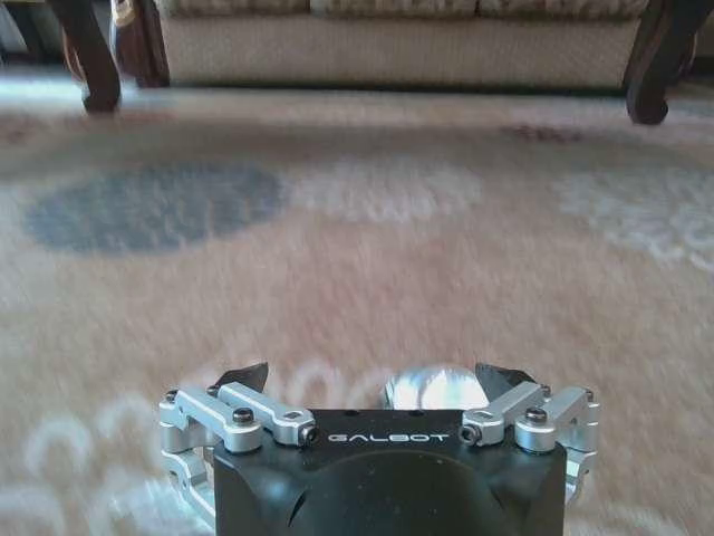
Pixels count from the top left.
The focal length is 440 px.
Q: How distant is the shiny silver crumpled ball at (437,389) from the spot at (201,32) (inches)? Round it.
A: 65 inches
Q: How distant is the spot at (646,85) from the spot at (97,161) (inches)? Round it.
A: 52 inches
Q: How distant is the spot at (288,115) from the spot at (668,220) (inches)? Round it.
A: 38 inches
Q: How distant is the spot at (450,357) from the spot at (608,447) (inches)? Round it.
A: 5 inches
